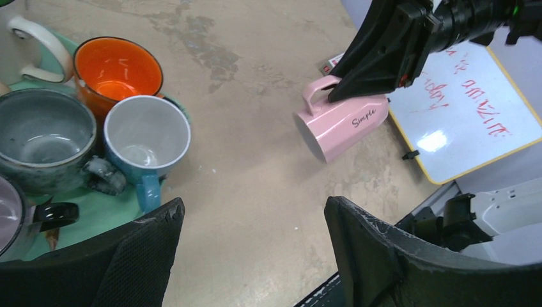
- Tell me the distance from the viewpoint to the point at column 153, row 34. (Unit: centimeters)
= 45.0
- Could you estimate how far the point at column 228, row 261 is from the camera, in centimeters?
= 37.7
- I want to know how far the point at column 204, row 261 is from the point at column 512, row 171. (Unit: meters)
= 0.781
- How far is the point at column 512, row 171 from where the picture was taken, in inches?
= 27.3
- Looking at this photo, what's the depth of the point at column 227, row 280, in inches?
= 14.4
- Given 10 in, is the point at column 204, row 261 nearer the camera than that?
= No
